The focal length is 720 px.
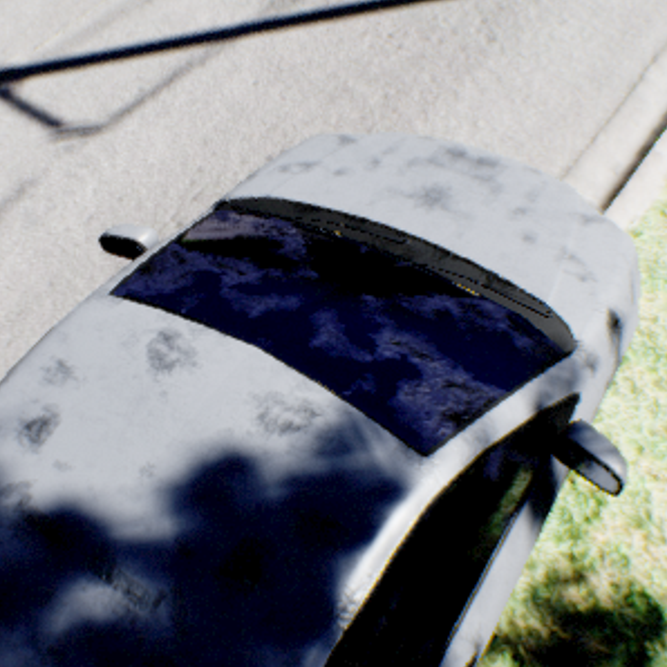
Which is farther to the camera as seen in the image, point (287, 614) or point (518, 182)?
point (518, 182)

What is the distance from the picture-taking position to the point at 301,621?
5.83ft

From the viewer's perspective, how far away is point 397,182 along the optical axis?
3.45 meters

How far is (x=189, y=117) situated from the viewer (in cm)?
518

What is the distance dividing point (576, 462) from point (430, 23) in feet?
14.3

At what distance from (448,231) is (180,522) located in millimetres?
1849

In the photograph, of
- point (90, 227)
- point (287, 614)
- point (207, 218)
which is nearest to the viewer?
point (287, 614)

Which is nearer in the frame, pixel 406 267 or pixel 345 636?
pixel 345 636

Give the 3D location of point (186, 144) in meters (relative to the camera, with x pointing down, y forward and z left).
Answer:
(-1.36, 5.03, 1.08)

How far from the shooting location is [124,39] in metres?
5.68

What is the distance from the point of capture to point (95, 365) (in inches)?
87.0

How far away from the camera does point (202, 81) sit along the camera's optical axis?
5401 millimetres

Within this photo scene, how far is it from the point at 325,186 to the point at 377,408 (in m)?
1.50

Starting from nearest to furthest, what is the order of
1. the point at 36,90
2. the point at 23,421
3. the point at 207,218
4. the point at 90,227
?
the point at 23,421, the point at 207,218, the point at 90,227, the point at 36,90

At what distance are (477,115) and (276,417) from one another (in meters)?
3.80

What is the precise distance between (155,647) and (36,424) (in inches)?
30.5

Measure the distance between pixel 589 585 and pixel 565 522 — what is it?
288 mm

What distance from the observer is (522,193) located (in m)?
3.47

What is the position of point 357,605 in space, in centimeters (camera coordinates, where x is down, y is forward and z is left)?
(68, 184, -4)

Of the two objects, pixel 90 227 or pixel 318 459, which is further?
pixel 90 227

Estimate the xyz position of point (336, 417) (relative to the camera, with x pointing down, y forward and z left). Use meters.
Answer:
(0.25, 2.14, 0.01)

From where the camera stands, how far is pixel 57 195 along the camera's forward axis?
473 centimetres

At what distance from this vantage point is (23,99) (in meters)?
5.26
